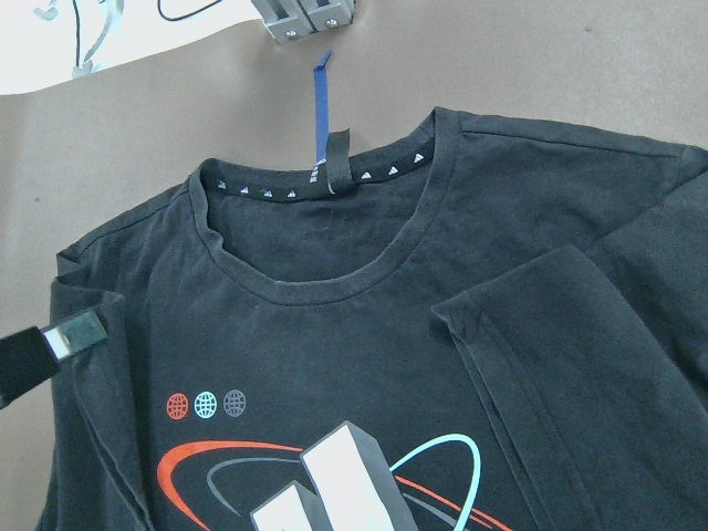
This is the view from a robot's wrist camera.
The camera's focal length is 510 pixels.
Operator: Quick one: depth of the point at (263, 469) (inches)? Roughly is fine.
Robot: Roughly 13 in from the viewpoint.
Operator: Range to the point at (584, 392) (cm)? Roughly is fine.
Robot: Roughly 27 cm.
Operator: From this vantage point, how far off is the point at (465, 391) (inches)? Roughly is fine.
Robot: Around 12 in.
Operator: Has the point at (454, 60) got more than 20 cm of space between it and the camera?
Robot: yep
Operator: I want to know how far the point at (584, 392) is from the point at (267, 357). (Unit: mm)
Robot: Straight line: 197 mm.
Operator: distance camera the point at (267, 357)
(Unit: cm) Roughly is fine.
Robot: I'd say 35 cm.
